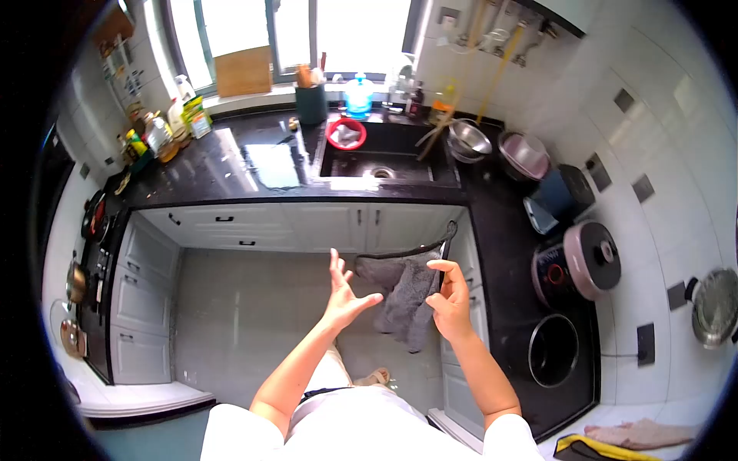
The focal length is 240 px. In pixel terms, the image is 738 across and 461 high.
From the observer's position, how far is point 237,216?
99.2 cm

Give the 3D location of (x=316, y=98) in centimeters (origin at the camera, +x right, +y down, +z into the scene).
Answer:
(-36.8, -63.9, 92.1)

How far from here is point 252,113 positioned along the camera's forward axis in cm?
98.2

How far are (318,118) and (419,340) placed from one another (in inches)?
40.66

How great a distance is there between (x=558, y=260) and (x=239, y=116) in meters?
1.63

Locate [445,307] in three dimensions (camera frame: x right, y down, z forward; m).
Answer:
(0.071, 0.103, 0.321)

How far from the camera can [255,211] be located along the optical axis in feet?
3.22

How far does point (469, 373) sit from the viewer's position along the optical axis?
33.9 centimetres

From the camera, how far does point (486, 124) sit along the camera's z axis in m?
1.25

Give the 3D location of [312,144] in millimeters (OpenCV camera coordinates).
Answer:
(-424, -467, 1092)

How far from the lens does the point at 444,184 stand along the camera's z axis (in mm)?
953

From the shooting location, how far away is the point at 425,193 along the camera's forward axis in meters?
0.90

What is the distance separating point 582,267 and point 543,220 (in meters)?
0.36

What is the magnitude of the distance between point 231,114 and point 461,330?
142.0 centimetres

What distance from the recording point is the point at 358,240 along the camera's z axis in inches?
48.96

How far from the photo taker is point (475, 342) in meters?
0.32
